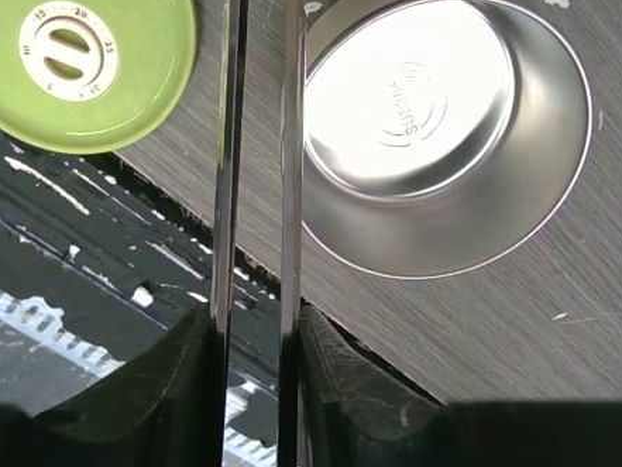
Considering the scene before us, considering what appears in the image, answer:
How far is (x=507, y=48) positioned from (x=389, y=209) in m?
0.09

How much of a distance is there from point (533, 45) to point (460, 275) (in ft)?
0.46

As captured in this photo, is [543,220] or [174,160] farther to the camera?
[174,160]

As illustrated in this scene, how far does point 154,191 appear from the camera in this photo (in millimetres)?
287

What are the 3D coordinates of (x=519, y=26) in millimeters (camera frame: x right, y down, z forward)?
(82, -82, 228)

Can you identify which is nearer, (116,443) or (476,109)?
(116,443)

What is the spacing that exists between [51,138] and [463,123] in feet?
0.64

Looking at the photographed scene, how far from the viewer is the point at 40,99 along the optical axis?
0.24 m

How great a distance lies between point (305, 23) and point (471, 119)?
9.1 centimetres

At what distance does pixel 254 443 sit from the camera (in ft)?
1.29

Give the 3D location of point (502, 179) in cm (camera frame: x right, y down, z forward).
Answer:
(8.7, -2.4, 26.1)

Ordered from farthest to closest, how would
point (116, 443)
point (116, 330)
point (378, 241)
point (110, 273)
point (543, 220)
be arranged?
point (116, 330), point (110, 273), point (378, 241), point (543, 220), point (116, 443)

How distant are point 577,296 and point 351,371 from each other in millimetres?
288

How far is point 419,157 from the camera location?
27.8 centimetres

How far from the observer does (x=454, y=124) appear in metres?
0.27

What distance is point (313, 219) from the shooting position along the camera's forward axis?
23.7 centimetres

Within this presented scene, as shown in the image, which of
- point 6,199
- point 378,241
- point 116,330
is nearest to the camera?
point 378,241

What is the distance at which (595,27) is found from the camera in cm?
25.8

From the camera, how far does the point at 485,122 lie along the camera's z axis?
0.27 meters

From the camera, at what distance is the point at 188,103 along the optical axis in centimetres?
26.2

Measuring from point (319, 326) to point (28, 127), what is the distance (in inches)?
7.71

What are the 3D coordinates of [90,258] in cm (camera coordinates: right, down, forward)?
(-12.4, 1.4, 30.3)
